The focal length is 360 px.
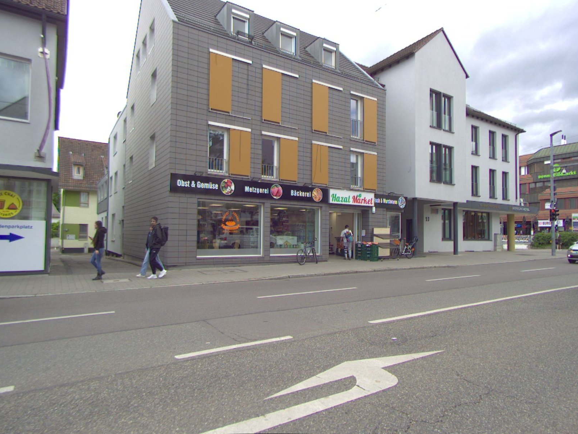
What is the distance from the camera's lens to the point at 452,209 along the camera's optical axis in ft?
78.8

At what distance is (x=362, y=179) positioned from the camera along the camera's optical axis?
1857 centimetres

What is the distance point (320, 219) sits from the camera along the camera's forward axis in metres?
17.1

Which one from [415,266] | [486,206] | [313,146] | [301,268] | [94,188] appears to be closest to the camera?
[301,268]

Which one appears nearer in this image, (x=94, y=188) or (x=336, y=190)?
(x=336, y=190)

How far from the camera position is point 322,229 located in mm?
17097

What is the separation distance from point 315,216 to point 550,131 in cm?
2000

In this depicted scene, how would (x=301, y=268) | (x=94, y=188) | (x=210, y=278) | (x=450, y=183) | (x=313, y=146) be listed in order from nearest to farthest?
(x=210, y=278), (x=301, y=268), (x=313, y=146), (x=450, y=183), (x=94, y=188)

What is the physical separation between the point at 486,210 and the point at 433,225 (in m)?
7.65

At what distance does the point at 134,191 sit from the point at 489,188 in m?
28.4

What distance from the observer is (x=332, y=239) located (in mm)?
21872

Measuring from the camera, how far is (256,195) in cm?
1513

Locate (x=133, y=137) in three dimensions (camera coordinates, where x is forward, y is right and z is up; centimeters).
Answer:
(1837, -817, 400)

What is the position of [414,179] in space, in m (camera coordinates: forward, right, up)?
(21.15, 7.31, 2.07)

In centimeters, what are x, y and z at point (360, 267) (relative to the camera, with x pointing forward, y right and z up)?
(1396, 277, -190)

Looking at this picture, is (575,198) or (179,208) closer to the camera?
(179,208)

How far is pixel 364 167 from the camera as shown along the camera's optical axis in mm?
18708

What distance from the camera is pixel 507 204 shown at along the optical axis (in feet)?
98.8

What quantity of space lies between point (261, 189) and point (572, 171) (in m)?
66.6

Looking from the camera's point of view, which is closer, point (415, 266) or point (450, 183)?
point (415, 266)

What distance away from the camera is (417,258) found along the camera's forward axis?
756 inches

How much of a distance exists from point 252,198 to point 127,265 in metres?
5.87

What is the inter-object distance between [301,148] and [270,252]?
487 cm
